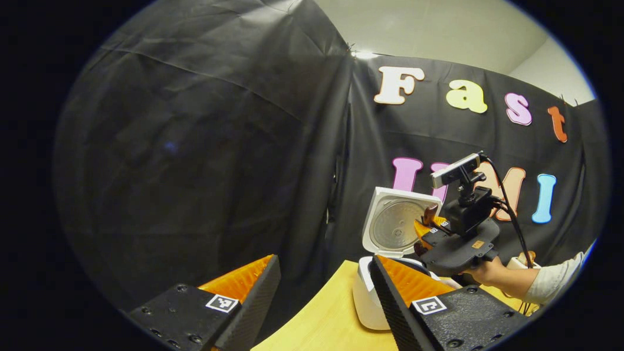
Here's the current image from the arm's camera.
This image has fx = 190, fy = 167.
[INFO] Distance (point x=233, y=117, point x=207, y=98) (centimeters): 8.4
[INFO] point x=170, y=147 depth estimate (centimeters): 26.4
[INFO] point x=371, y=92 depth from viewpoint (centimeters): 95.5
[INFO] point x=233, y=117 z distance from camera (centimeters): 37.2
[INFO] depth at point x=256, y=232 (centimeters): 54.5
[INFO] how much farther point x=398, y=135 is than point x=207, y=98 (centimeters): 55.7
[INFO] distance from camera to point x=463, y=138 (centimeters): 66.0
